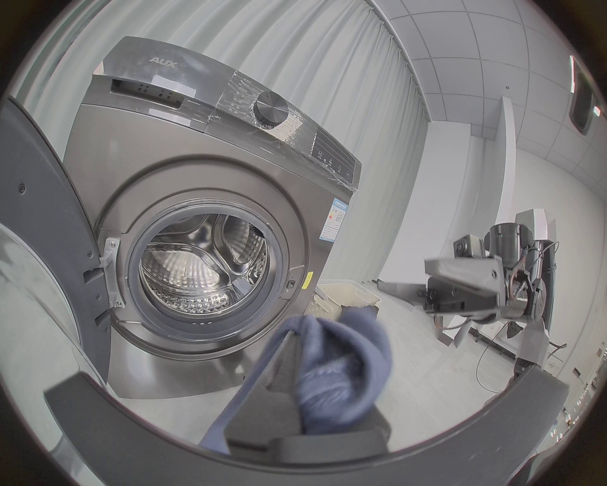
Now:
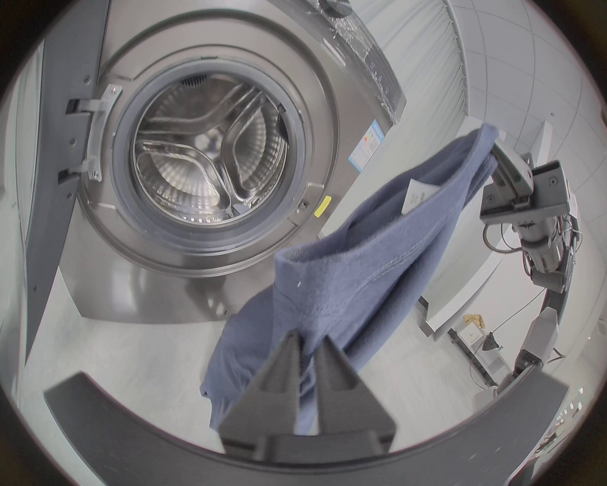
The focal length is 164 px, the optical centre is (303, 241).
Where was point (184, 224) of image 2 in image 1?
[196, 318]
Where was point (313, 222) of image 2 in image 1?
[303, 293]
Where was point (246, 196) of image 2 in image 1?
[241, 270]
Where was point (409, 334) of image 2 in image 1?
[428, 350]
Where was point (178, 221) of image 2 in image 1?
[191, 316]
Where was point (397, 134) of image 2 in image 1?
[369, 166]
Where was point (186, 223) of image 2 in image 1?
[198, 316]
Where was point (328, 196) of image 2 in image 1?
[310, 272]
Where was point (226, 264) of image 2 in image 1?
[238, 343]
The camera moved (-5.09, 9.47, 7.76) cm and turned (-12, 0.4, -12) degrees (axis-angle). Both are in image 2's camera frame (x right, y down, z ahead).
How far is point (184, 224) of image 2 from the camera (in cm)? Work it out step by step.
Match in image 1: (196, 318)
Lens distortion: too large to triangulate
Depth by eye ~ 29.9 cm
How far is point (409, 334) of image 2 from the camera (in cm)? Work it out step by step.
Match in image 1: (428, 350)
Lens distortion: too large to triangulate
Depth by eye ~ 113.4 cm
